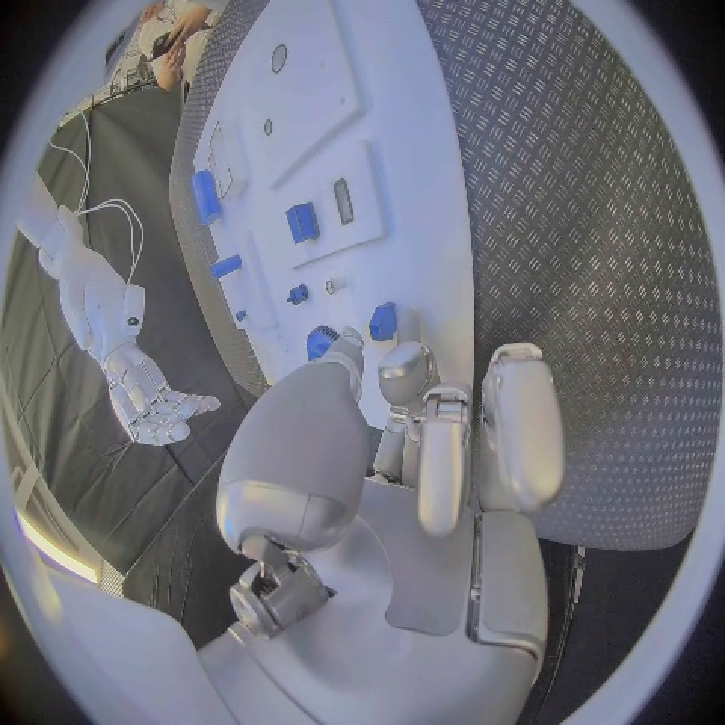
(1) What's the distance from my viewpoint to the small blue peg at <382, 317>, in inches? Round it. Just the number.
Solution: 5
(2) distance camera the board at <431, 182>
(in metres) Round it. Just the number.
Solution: 0.10
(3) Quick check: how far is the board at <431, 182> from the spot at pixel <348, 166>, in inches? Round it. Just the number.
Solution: 2
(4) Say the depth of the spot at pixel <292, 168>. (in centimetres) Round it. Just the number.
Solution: 13
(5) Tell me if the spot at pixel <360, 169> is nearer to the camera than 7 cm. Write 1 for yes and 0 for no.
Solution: 0
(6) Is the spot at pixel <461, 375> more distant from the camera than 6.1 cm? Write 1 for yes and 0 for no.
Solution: 1
